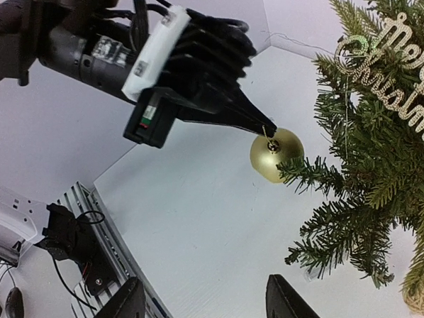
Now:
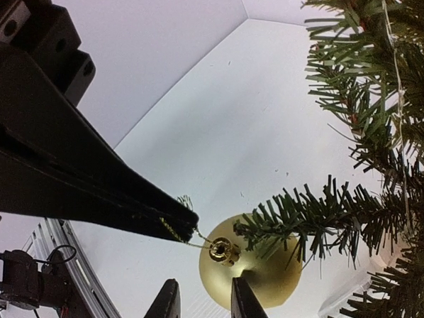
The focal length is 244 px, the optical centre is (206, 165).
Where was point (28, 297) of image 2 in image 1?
[67, 245]
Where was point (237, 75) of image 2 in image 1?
[258, 94]
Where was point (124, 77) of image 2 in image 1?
hidden
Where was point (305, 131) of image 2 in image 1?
[305, 145]
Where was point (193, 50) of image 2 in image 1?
hidden
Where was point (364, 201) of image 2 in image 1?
[336, 174]
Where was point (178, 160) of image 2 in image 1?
[204, 153]
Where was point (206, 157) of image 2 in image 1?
[228, 153]
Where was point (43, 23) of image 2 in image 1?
moved
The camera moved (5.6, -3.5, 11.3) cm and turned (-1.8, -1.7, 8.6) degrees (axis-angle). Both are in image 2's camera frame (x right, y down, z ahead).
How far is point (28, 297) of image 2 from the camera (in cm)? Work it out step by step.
Match in image 1: (67, 245)
Lens distortion: too large to triangulate
Depth by eye ≈ 25.8 cm
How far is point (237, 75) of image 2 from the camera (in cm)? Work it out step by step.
Match in image 1: (258, 94)
Lens distortion: small
Corrected for the turn = (258, 94) rotated by (1.8, 1.7, -8.6) degrees = (254, 77)
Parallax in x = 254 - 237 = 17 px
Pixels from centre = 254 - 206 = 48 px
Depth = (focal length × move right - pixels from centre × move ahead) / parallax = (244 × 5.6 - 48 × 11.3) / 17 = (1366.4 - 542.4) / 17 = 824 / 17 = 48.5 cm
